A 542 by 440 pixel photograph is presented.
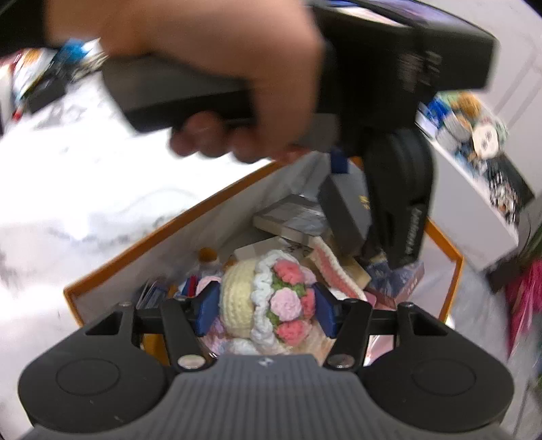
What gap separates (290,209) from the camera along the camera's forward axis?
28.0cm

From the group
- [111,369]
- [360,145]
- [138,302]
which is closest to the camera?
[111,369]

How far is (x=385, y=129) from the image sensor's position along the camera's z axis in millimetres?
105

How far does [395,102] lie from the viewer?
9.0 centimetres

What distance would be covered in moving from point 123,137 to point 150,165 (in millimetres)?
89

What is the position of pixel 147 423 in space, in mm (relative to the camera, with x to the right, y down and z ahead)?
(-23, 38, 32)

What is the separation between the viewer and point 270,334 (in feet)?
0.382

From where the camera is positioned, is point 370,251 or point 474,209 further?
point 474,209

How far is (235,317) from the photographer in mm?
121

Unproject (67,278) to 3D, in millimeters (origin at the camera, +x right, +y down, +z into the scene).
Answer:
(-225, 63, 209)

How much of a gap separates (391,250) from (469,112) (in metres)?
1.187

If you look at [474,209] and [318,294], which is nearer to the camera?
[318,294]

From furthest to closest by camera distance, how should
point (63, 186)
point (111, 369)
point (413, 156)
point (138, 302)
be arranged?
point (63, 186)
point (138, 302)
point (413, 156)
point (111, 369)

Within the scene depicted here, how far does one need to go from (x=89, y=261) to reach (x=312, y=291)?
24.6 centimetres

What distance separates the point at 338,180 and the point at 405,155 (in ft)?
0.398

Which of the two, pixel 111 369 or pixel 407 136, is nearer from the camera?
pixel 111 369

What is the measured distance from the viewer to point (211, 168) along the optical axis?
35.1cm

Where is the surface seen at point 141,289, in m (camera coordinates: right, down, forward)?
(-0.110, 0.058, 0.191)

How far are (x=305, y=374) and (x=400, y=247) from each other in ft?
0.353

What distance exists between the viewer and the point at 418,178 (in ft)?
0.342

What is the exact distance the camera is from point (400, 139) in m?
0.104

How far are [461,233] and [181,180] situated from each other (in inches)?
50.31

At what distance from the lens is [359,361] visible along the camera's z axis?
0.055 metres
